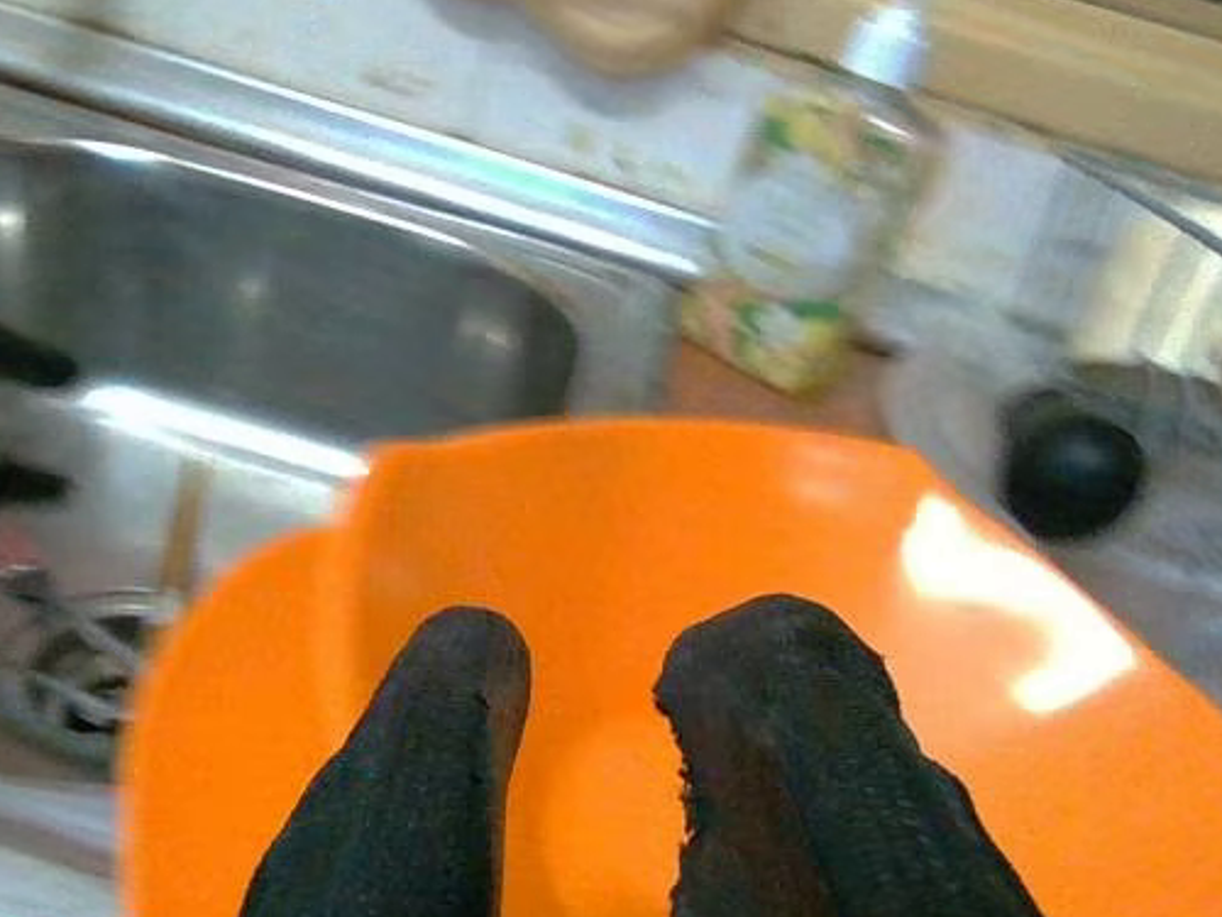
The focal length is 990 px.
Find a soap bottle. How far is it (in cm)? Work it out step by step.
Location: (844, 150)
Edges: (753, 130), (914, 201)
Apparent size = √((914 − 753)² + (201 − 130)²) = 176 px
Real size ≈ 7.5 cm
Depth = focal length × real size / apparent size = 990 × 7.5 / 176 = 42.2 cm
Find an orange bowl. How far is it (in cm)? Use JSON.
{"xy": [1152, 827], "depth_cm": 20.1}
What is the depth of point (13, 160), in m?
0.491
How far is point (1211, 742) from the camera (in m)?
0.208
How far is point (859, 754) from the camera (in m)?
0.071
